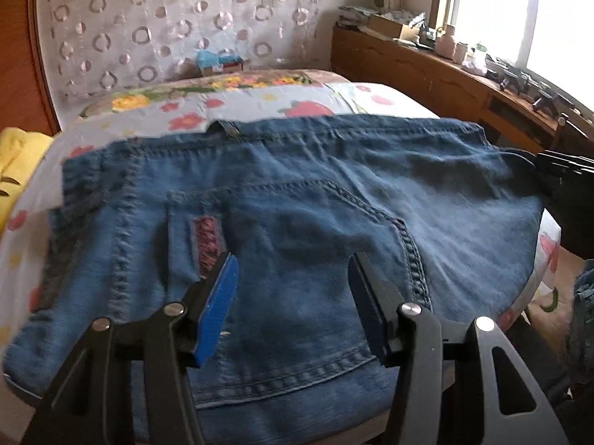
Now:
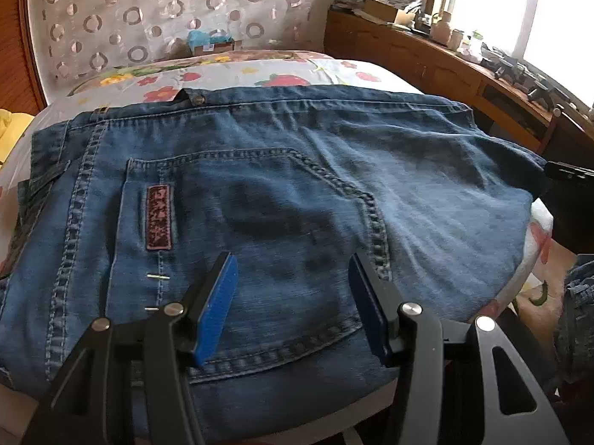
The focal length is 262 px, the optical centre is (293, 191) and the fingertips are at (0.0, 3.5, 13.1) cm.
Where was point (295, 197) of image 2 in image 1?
[337, 226]
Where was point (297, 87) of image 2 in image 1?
[323, 117]
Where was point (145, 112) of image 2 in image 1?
[181, 143]
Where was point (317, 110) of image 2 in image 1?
[343, 140]
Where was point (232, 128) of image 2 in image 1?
[268, 160]
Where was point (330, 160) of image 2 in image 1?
[361, 188]
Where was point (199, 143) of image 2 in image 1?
[239, 175]
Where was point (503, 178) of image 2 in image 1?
[514, 194]
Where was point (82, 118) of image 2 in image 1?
[115, 148]
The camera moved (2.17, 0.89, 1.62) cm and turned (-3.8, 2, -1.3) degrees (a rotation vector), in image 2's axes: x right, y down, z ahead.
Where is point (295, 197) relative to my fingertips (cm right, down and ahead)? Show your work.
In image 1: (337, 226)
Lens distortion: small
With the camera's turn undone = (337, 226) rotated by (3.8, -2, 1.3) degrees = (327, 209)
Disparity in x = 327 - 295 = 32 px
Pixels from centre = 327 - 293 = 34 px
Depth = (focal length × move right - pixels from centre × move ahead) / disparity = (262 × 2.17 - 34 × 1.62) / 32 = (568.54 - 55.08) / 32 = 513.46 / 32 = 16.0 cm
Right of the camera = (x - centre x) × depth / focal length = (295 - 293) × 16.0 / 262 = 0.1 cm
Down from the camera = (y - centre y) × depth / focal length = (197 - 191) × 16.0 / 262 = 0.4 cm
Offset = (right, down, depth) - fingertips = (0.1, 0.4, 16.0) - (0.0, 3.5, 13.1) = (0.1, -3.1, 2.9) cm
Is that point where the fingertips would close? no
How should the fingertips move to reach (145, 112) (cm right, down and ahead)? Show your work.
In image 1: (181, 143)
Lens distortion: too large to triangulate
Estimated depth ≈ 19.4 cm
Right of the camera ≈ -12.9 cm
Down from the camera ≈ -6.9 cm
Offset = (right, down, depth) - fingertips = (-12.9, -6.9, 19.4) - (0.0, 3.5, 13.1) = (-12.9, -10.4, 6.3) cm
Is that point where the fingertips would close? no
